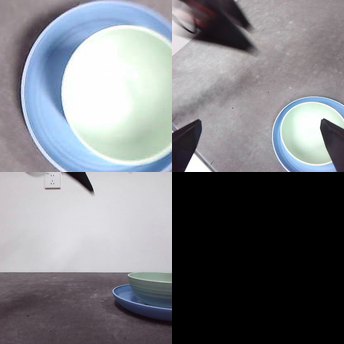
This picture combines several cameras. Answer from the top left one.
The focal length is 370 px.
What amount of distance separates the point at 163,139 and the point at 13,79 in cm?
16.8

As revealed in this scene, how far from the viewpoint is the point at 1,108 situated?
0.38 m

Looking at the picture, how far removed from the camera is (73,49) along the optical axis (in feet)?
1.34

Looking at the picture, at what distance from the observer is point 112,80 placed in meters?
0.41

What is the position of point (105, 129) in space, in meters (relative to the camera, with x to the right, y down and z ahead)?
(0.020, 0.047, 0.392)

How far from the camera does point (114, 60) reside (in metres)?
0.41

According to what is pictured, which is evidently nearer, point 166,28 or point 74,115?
point 74,115

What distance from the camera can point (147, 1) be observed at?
43.5cm

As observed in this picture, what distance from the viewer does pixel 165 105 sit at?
1.281 feet

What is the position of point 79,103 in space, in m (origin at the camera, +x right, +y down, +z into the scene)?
(-0.007, 0.019, 0.395)

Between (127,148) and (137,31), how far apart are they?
0.388 feet

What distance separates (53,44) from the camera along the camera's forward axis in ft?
1.28

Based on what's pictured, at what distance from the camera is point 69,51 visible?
0.41 meters

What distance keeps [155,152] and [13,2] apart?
0.707ft

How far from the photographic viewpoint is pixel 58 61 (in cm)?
39.7

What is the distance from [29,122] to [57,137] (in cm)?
3.9

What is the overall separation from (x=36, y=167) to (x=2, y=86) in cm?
9.1

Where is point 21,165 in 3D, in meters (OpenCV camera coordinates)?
(-0.067, 0.083, 0.380)

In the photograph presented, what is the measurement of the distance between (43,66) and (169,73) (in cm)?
13.3
